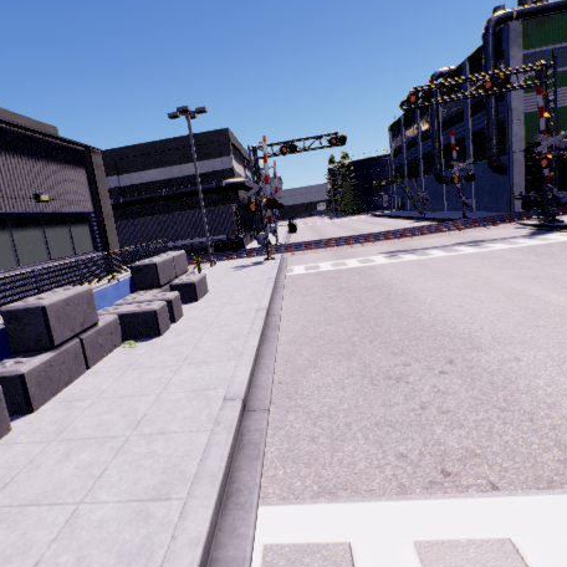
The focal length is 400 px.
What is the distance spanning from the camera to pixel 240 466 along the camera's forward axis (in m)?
5.00

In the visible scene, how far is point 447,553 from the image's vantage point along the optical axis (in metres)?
3.66

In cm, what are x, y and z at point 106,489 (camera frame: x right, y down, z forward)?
(-209, 242, 447)

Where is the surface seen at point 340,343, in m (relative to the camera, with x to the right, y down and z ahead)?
(1.26, 1.40, 9.33)

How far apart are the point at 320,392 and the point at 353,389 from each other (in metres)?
0.57

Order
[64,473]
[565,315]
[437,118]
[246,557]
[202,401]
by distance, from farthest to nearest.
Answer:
[437,118] → [565,315] → [202,401] → [64,473] → [246,557]

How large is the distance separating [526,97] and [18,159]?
37946mm

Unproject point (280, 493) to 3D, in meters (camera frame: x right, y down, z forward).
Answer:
(-0.05, 2.41, 4.58)

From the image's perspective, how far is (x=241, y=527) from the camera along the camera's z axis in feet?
13.2

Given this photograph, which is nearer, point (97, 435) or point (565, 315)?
point (97, 435)

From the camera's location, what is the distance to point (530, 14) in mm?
34286

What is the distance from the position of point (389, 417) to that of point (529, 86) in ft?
88.1

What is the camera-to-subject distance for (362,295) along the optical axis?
45.5ft

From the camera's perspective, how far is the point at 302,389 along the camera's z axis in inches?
282

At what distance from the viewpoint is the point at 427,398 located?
21.1 ft

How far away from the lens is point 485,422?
222 inches

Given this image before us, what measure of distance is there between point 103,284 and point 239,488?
32.8 ft

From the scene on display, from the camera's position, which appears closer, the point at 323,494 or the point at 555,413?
the point at 323,494

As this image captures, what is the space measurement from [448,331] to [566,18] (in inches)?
1469

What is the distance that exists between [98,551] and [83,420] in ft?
10.1

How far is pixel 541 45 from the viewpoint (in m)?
34.0

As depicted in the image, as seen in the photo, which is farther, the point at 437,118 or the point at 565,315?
the point at 437,118

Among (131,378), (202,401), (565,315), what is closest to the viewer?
(202,401)
